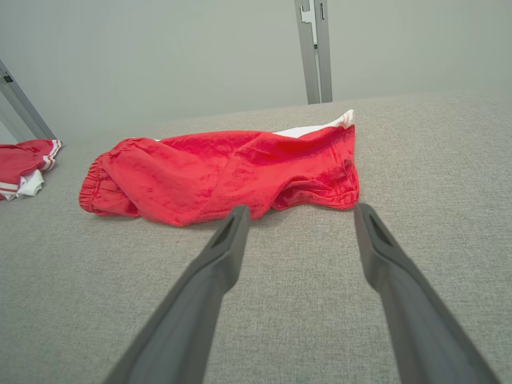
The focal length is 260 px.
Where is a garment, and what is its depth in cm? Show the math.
Position in the image: (222, 170)
Endpoints: (81, 190), (354, 159)
Size in pixels = √((354 − 81)² + (190 − 159)²) = 275 px
Actual size ≈ 30.4 cm
Depth = focal length × actual size / size in pixels = 260 × 30.4 / 275 = 28.7 cm
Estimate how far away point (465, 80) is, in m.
0.715
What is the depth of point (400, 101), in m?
0.441
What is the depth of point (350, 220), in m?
0.243
